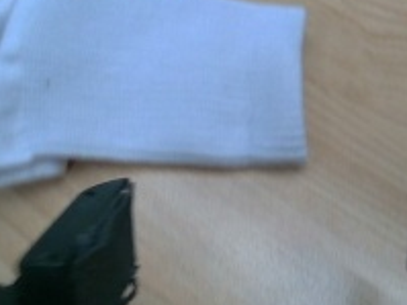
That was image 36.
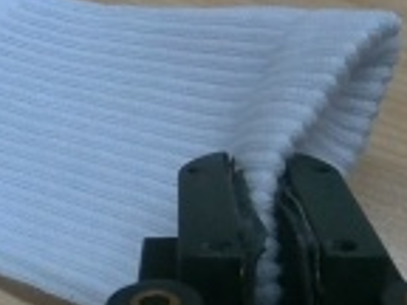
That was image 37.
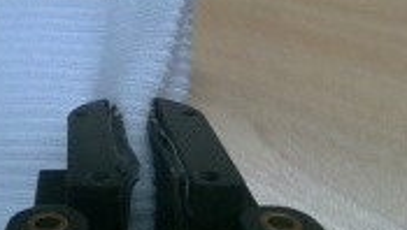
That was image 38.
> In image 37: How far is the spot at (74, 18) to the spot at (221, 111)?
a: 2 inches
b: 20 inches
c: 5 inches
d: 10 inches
a
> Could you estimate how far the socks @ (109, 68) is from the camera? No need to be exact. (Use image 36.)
7 inches.
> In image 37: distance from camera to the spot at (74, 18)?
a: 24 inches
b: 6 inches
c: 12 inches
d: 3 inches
b
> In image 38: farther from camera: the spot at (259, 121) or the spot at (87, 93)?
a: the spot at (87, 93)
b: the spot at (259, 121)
b
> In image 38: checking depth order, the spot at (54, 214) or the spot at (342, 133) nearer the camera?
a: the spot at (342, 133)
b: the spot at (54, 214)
b
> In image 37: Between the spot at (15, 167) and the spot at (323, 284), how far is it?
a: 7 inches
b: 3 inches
b
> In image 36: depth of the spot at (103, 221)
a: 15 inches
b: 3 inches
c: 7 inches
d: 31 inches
b
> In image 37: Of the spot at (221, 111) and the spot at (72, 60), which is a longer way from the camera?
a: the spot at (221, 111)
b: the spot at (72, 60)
b
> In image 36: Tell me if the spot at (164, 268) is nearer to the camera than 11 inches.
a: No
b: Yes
b
